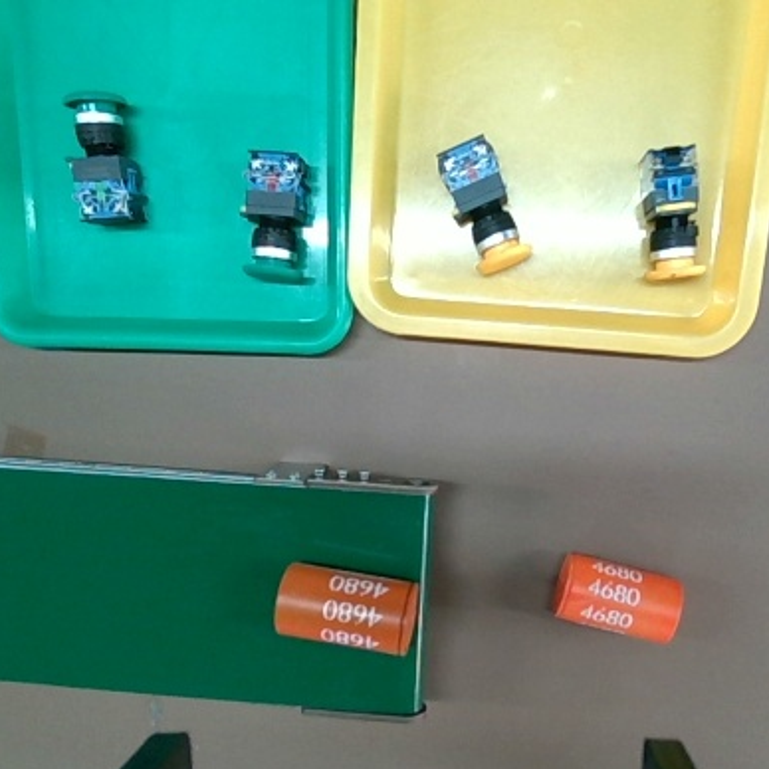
<question>Looking at the orange cylinder at [609, 595], how wide is it (mm)? Leave out the unit.</question>
<answer>44</answer>
<question>what is distance between the yellow tray at [573, 84] and the orange cylinder at [609, 595]
Use mm. Leave out the unit.</question>
<answer>335</answer>
<question>how far away is the orange cylinder at [609, 595] from the camera in this shot
Use mm. Leave out the unit.</question>
<answer>516</answer>
<question>Work out how long the orange cylinder at [609, 595] is. Use mm. Leave out the unit.</question>
<answer>86</answer>
